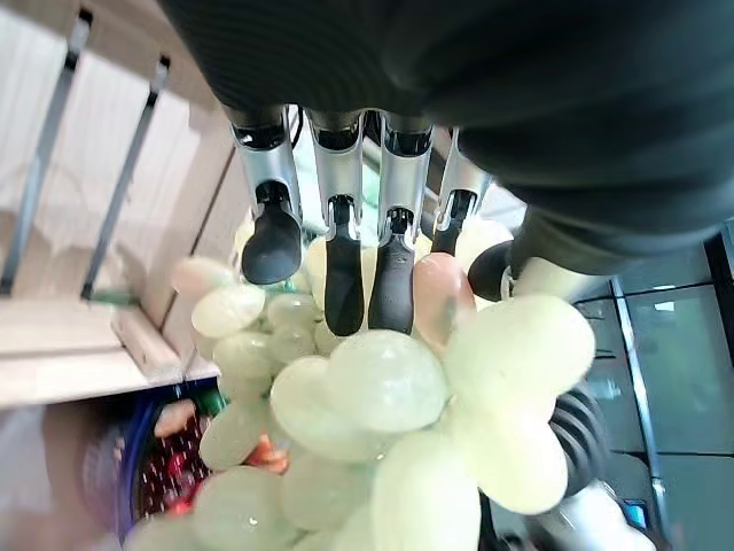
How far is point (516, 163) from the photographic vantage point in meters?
0.07

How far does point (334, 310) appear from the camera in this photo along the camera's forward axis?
11.9 cm

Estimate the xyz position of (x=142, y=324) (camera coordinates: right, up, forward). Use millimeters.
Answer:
(-293, -33, 454)

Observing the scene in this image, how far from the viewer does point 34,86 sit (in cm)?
32.6

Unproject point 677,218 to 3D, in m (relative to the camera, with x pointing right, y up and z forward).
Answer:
(0.054, 0.014, 0.064)

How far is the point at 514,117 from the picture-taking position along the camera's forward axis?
2.30 inches

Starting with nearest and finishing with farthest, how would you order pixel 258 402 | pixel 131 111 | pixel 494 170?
pixel 494 170 → pixel 258 402 → pixel 131 111

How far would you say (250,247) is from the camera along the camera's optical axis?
10.6cm

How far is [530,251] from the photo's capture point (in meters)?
0.09

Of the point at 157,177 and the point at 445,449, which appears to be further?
the point at 157,177

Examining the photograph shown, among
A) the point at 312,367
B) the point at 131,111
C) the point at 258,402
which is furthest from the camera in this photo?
the point at 131,111

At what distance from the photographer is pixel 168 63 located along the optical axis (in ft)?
1.30

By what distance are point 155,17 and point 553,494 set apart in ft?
1.69

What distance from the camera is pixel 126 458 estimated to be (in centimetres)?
50.9

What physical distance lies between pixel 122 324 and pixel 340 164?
439 mm

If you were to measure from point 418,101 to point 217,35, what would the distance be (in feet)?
0.14

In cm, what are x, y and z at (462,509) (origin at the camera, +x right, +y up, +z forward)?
(2.1, -4.9, 8.4)

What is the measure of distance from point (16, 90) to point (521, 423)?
478 millimetres

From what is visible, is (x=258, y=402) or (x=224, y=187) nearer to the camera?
(x=258, y=402)

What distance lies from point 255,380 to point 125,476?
554 millimetres

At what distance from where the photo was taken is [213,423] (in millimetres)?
123

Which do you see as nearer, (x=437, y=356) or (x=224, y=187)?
(x=437, y=356)

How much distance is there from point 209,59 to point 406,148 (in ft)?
0.19
